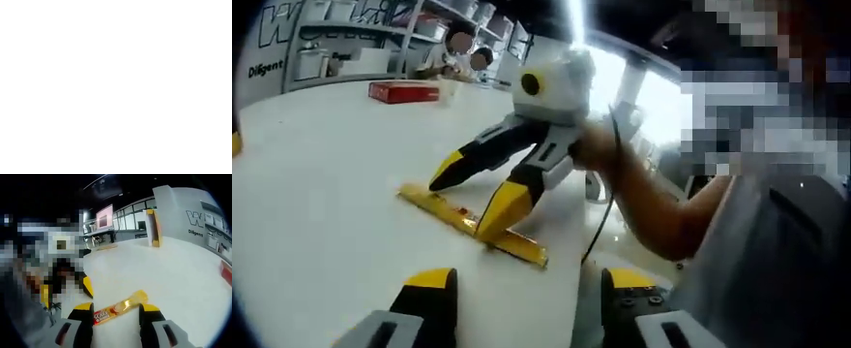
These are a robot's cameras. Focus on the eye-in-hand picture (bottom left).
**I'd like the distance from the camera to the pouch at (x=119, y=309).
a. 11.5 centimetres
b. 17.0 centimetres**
a.

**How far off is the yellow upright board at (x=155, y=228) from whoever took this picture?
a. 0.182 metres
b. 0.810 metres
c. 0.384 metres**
c.

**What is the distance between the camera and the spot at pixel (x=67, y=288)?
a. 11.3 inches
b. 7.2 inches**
b.

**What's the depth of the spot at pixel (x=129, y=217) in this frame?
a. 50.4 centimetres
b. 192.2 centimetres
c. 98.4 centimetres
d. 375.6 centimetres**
d.

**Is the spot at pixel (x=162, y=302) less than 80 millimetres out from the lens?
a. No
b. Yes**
a.

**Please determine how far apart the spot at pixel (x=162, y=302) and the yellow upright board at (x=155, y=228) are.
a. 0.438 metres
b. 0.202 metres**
a.

